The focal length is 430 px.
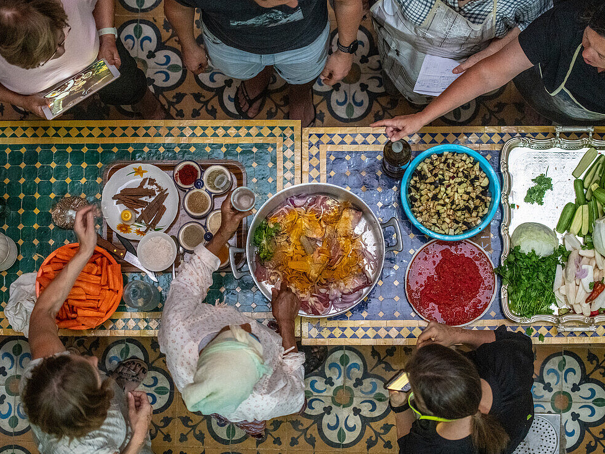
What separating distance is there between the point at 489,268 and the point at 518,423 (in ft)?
2.66

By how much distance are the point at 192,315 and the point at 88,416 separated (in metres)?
0.59

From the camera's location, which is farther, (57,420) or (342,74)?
(342,74)

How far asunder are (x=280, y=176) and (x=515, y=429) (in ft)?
6.11

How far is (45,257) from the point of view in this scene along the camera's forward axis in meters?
2.53

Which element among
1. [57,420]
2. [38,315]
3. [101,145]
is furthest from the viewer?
[101,145]

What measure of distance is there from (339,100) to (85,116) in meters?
1.94

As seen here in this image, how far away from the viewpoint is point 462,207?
2349 millimetres

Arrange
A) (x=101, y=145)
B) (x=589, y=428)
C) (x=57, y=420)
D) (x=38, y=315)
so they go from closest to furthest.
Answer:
(x=57, y=420) < (x=38, y=315) < (x=101, y=145) < (x=589, y=428)

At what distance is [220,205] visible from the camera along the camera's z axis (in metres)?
2.52

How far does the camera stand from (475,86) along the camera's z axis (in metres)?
2.39

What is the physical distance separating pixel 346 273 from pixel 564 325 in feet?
4.16

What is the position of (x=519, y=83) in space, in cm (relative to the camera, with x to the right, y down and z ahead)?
(144, -96, 291)

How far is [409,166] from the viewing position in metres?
2.39

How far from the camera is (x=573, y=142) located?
2.50 m

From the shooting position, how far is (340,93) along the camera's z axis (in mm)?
3401

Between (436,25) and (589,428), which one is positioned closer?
(436,25)

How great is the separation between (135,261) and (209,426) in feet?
4.98

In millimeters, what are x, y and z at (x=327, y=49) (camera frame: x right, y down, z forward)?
(157, -1100, 2685)

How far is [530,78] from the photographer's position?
2.70 meters

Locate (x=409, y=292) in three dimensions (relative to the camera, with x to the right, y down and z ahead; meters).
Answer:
(0.60, 0.37, 2.44)

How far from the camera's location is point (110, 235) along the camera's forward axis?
2.49 metres

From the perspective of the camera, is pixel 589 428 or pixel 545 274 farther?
pixel 589 428
